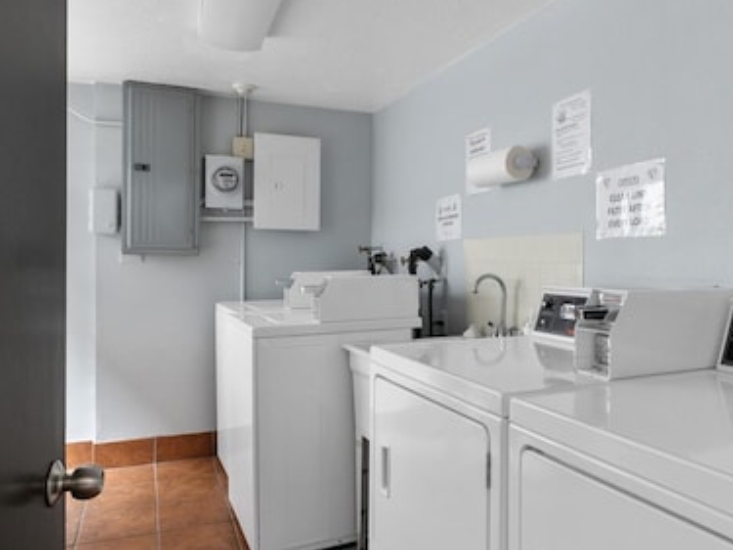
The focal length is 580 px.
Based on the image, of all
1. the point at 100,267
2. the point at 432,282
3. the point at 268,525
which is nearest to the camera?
the point at 268,525

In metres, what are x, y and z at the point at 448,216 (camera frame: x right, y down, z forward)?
(0.44, -0.31, 2.99)

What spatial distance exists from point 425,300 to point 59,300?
2.33 metres

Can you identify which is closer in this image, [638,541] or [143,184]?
[638,541]

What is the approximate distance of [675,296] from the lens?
1.31m

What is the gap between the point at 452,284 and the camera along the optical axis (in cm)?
299

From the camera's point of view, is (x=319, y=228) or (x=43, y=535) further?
(x=319, y=228)

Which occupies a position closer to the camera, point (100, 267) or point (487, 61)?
point (487, 61)

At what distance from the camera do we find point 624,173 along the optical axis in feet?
6.00

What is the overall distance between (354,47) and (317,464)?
1.92 metres

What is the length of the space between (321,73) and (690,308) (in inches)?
96.6

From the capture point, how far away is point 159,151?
11.8 ft

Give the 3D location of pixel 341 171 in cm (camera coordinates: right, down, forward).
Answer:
(-16, -72, 404)

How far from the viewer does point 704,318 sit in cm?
135

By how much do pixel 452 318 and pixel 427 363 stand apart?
1.48m

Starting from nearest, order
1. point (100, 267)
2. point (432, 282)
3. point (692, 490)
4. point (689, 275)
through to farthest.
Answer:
point (692, 490) → point (689, 275) → point (432, 282) → point (100, 267)

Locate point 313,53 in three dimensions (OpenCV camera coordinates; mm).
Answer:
(-251, -1101, 2902)

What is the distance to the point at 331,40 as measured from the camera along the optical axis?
270cm

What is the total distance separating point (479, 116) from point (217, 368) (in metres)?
2.16

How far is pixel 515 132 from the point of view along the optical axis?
94.5 inches

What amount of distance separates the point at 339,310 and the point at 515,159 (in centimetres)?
99

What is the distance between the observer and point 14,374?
75cm

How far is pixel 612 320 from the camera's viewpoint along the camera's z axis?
132 cm
